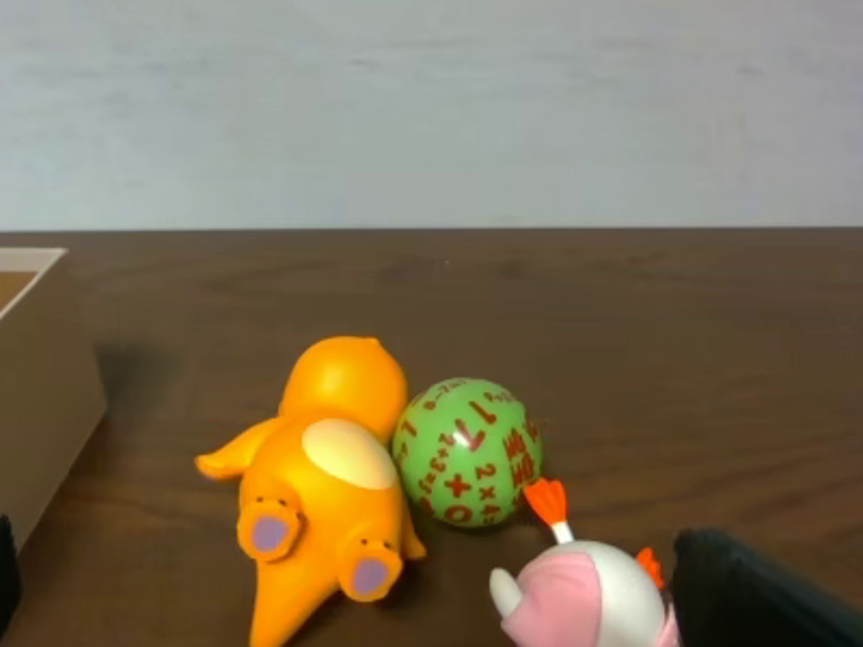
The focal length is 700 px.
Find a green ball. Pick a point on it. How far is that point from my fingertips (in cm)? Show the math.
Where the fingertips would meet: at (337, 577), depth ≈ 9.5 cm
Green ball: at (467, 443), depth ≈ 28.3 cm
Ahead = object depth − fingertip depth = 28.3 − 9.5 = 18.8 cm
Right of the fingertips ≈ 5.2 cm
Down from the fingertips ≈ 1.5 cm
Total distance = √(ahead² + right² + down²) = √(18.8² + 5.2² + 1.5²) = 19.6 cm
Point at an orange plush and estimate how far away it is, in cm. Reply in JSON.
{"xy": [329, 540], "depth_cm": 24.3}
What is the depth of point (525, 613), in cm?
21.9
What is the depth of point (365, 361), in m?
0.32
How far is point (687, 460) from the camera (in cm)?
34.9
